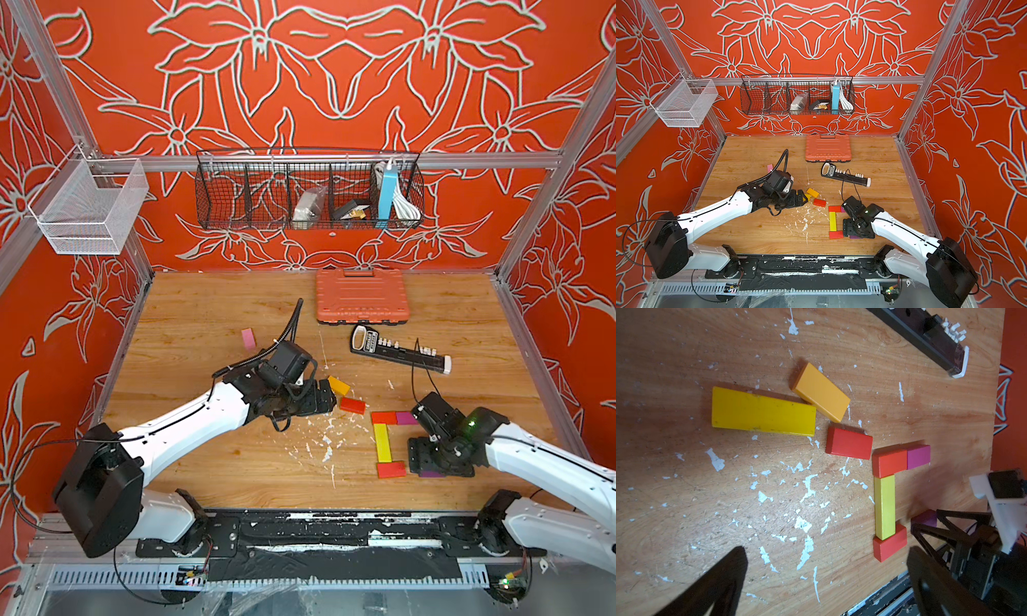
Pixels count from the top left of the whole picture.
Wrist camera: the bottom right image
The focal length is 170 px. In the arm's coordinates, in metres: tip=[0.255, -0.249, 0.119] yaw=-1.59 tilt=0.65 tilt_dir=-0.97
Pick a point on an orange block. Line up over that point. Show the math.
Orange block: pixel (821, 392)
Going straight down, the gripper lands at: (775, 499)
Error right in the picture: about 0.046 m
Error up in the picture: about 0.103 m
Picture right, in the arm's axes = (cos(yaw), sin(yaw)) = (cos(-1.59), sin(-1.59)) = (-0.019, -1.000)
Picture up, in the arm's axes = (-sin(yaw), cos(yaw)) = (1.000, -0.019)
Move = error right * picture right + error up * picture up = 0.046 * (-0.019, -1.000) + 0.103 * (1.000, -0.019) = (0.102, -0.048) m
Target = tip + move = (0.255, -0.249) + (0.102, -0.048) = (0.357, -0.297) m
Length of the move = sqrt(0.102^2 + (-0.048)^2) = 0.113 m
Already lined up (within 0.02 m)? 0.113 >= 0.02, so no
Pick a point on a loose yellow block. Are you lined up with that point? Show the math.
Loose yellow block: pixel (763, 412)
Going straight down, the gripper lands at: (775, 499)
Error right in the picture: about -0.012 m
Error up in the picture: about 0.081 m
Picture right, in the arm's axes = (cos(yaw), sin(yaw)) = (cos(-1.59), sin(-1.59)) = (-0.019, -1.000)
Picture up, in the arm's axes = (-sin(yaw), cos(yaw)) = (1.000, -0.019)
Move = error right * picture right + error up * picture up = -0.012 * (-0.019, -1.000) + 0.081 * (1.000, -0.019) = (0.081, 0.010) m
Target = tip + move = (0.255, -0.249) + (0.081, 0.010) = (0.336, -0.239) m
Length of the move = sqrt(0.081^2 + 0.010^2) = 0.082 m
Lined up (within 0.02 m)? 0.082 >= 0.02, so no
